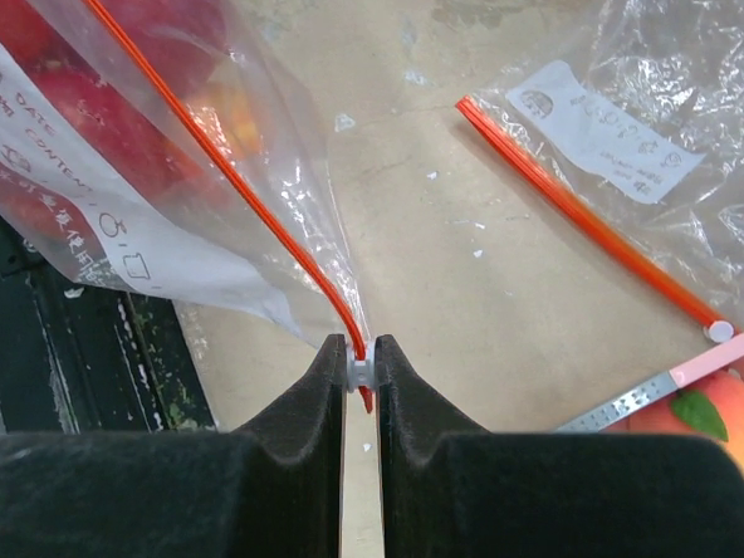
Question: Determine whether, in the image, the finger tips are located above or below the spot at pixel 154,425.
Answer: above

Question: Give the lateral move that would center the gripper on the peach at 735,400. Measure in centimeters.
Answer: right by 20.9 cm

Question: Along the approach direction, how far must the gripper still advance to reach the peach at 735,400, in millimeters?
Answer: 42 mm

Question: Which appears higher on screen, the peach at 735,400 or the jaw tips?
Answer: the jaw tips

